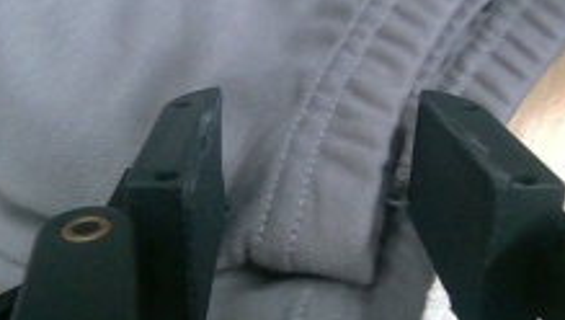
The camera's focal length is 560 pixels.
**Question:** Do you think the point at x=192, y=287 or the point at x=396, y=218 is closer to the camera? Answer in a sentence.
**Answer:** Between the point at x=192, y=287 and the point at x=396, y=218, the one closer to the camera is the point at x=192, y=287.

**Question:** distance camera the point at x=11, y=14
[mm] Answer in a sentence.
**Answer:** The picture puts the point at x=11, y=14 at a depth of 117mm.

**Question:** For this image, determine the depth of the point at x=550, y=303. [mm] Answer in a sentence.
**Answer:** The picture puts the point at x=550, y=303 at a depth of 71mm.

